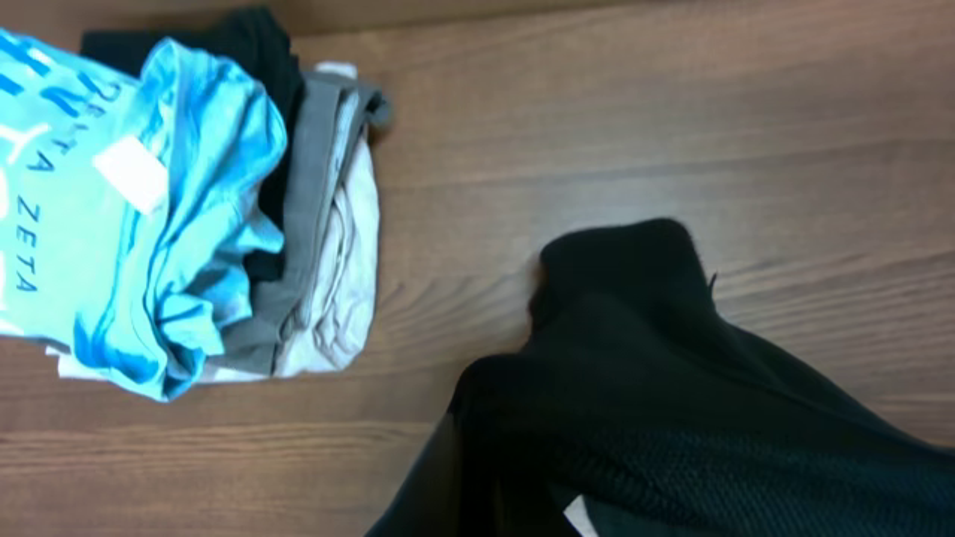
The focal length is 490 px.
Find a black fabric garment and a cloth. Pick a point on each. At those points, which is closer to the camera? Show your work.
Black fabric garment: pixel (246, 38), depth ≈ 34.3 cm
Cloth: pixel (138, 306), depth ≈ 27.9 cm
Compare the depths: 27.9 < 34.3
Closer: cloth
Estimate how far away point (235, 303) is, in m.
0.33
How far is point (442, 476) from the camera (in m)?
0.07
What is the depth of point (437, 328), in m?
0.43
